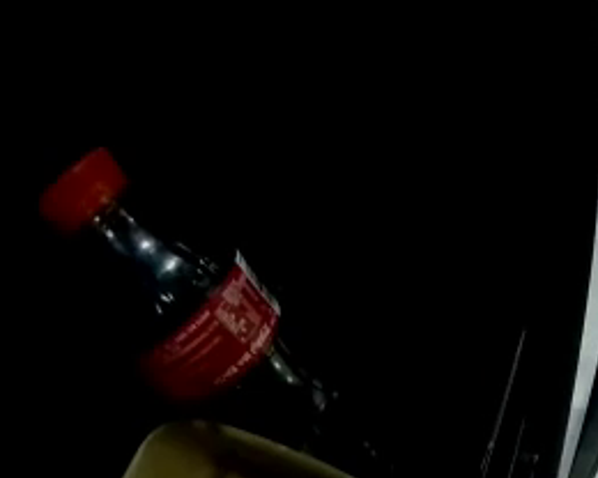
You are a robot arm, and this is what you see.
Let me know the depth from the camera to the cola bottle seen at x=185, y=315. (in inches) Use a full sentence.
The distance between the lens and the cola bottle seen at x=185, y=315 is 5 inches.
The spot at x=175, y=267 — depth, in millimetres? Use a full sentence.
The spot at x=175, y=267 lies at roughly 131 millimetres from the camera.
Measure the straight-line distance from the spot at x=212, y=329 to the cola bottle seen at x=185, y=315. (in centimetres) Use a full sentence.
The Euclidean distance from the spot at x=212, y=329 to the cola bottle seen at x=185, y=315 measures 1 centimetre.
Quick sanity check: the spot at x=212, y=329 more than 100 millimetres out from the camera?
Yes.
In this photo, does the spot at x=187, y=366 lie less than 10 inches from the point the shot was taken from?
Yes.
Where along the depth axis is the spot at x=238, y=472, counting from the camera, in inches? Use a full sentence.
The z-distance from the camera to the spot at x=238, y=472 is 5 inches.
